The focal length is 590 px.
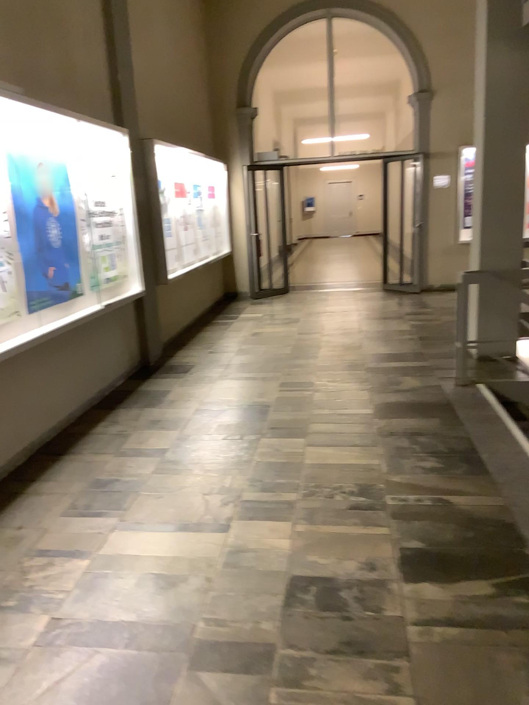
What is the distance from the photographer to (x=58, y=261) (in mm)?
4191

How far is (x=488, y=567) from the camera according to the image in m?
2.40

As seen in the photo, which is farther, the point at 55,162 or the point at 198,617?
the point at 55,162

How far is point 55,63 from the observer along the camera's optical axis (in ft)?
14.1

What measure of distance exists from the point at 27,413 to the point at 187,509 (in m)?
1.47

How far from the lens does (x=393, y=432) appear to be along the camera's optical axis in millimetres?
3846

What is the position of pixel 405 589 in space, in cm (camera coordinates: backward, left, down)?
(-230, -56, 96)

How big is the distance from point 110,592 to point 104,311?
2.94 metres

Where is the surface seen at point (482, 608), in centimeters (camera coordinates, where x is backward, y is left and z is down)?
(-217, -81, 98)

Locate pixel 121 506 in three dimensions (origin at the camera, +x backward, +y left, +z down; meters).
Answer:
(-3.04, 0.74, 0.84)

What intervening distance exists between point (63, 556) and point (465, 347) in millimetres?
3617

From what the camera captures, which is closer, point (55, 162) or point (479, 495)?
point (479, 495)

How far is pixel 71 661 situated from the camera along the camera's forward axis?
201 cm

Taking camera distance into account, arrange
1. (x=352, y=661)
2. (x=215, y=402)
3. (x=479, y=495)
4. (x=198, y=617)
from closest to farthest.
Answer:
1. (x=352, y=661)
2. (x=198, y=617)
3. (x=479, y=495)
4. (x=215, y=402)

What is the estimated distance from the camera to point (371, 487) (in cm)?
312

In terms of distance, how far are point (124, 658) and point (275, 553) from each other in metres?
0.79

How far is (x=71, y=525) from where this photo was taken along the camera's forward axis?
113 inches

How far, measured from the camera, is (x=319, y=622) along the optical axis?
2.14 m

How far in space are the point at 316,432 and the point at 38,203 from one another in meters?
2.42

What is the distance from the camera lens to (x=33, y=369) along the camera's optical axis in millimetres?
3891

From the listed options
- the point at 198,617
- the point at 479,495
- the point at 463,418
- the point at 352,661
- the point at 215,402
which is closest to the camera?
the point at 352,661

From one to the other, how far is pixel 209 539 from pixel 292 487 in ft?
2.06
